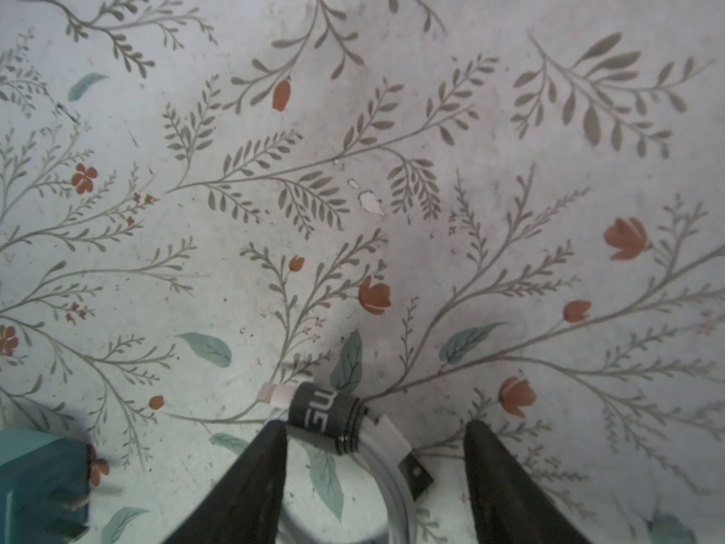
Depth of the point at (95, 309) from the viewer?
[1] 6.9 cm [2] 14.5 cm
2
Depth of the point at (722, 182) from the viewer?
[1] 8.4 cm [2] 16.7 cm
1
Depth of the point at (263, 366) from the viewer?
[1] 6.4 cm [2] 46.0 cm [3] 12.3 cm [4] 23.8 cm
3
